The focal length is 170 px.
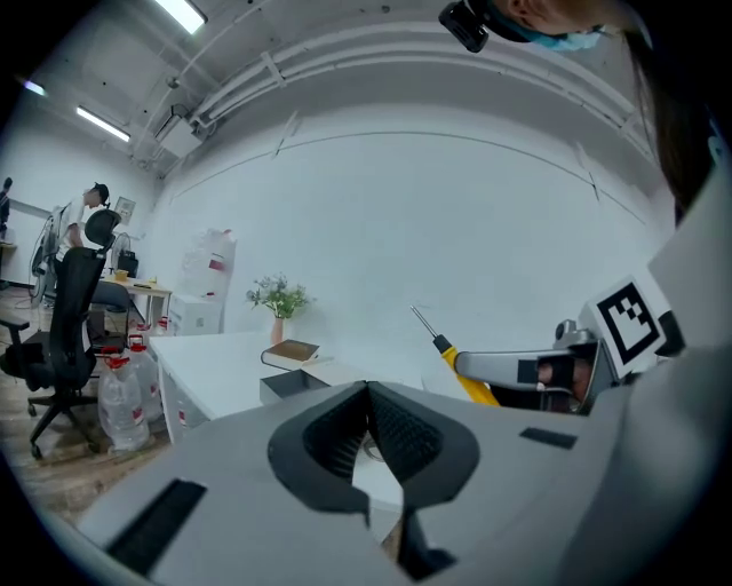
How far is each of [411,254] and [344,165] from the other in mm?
721

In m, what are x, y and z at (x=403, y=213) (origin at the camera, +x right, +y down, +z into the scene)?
(0.189, -0.414, 0.811)

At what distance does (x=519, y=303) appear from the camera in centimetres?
64.9

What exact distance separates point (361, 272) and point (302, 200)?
0.624 metres

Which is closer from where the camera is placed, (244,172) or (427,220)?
(427,220)

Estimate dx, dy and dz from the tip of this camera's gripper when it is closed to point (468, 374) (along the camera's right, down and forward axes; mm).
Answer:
(92, 24, 35)

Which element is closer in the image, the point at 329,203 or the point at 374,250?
the point at 374,250

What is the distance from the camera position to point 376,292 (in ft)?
2.642

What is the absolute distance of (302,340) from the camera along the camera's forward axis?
2.856 ft

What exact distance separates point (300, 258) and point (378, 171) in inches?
26.43

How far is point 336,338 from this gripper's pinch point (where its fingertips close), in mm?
751

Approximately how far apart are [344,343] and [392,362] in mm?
244

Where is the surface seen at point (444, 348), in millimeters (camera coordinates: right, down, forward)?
(86, 58, 176)

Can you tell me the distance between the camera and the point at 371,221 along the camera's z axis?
84.6 centimetres

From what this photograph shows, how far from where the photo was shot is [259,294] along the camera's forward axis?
70.5 centimetres

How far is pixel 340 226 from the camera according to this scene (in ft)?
2.899

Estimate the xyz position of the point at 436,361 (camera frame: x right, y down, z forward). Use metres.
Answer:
(0.317, 0.295, 0.718)

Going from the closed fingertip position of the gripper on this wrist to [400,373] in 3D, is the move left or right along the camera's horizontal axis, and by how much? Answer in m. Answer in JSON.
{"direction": "right", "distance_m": 0.149}

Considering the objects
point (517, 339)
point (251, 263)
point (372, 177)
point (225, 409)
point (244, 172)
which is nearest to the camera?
point (225, 409)

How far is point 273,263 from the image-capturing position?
3.157 feet

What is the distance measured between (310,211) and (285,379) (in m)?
0.910

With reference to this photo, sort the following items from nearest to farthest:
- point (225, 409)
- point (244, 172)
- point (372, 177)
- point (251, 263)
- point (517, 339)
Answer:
point (225, 409), point (517, 339), point (372, 177), point (251, 263), point (244, 172)

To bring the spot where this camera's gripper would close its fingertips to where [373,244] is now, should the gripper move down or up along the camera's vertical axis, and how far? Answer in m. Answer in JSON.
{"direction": "up", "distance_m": 0.306}

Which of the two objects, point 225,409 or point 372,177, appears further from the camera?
point 372,177

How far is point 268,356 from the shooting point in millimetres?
530

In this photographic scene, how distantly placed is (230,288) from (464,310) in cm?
144.1

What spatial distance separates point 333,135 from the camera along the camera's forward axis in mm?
985
